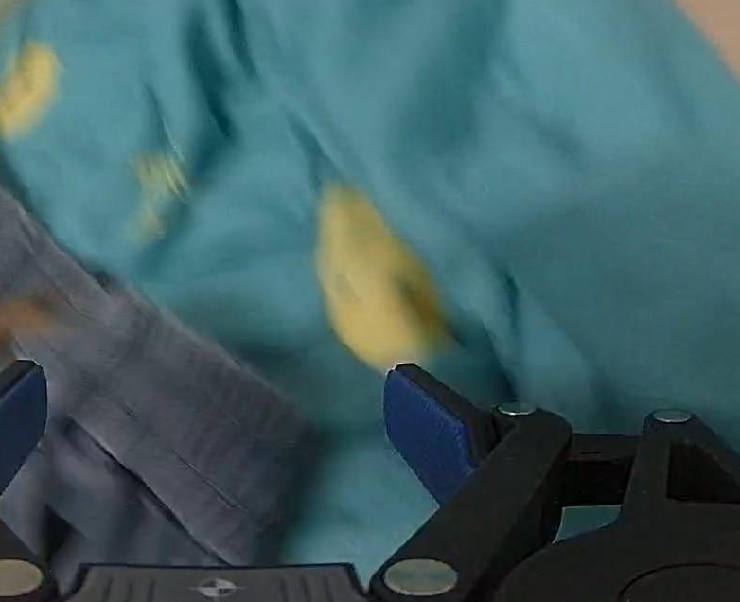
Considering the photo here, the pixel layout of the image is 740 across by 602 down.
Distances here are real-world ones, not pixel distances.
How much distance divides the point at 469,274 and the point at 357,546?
0.264 feet

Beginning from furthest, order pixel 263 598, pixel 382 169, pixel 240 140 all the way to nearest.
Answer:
pixel 240 140
pixel 382 169
pixel 263 598

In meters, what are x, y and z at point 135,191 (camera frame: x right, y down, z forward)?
(-0.098, -0.045, 0.282)

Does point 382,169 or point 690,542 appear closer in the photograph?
point 690,542

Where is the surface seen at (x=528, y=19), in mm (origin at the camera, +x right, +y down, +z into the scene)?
(44, -72, 173)

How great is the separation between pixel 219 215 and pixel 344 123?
0.09 m

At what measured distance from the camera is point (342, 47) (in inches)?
7.85

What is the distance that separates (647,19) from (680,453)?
128mm

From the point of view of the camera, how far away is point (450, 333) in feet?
0.57

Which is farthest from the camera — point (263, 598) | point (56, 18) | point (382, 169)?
point (56, 18)

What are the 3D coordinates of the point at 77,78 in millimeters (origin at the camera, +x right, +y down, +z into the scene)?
(-157, -120, 343)

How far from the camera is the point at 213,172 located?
0.27 m

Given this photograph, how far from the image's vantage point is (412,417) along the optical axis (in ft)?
0.39

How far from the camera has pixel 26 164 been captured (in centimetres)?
33.7

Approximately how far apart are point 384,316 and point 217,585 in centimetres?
12.4

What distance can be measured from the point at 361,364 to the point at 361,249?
0.112ft

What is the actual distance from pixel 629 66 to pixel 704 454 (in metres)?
0.11

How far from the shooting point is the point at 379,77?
184 mm

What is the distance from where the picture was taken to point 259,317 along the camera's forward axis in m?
0.23

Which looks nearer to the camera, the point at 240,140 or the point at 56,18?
the point at 240,140

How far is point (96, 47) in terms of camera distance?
346mm

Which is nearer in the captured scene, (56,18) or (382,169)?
(382,169)

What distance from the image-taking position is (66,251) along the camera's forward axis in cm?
28.5
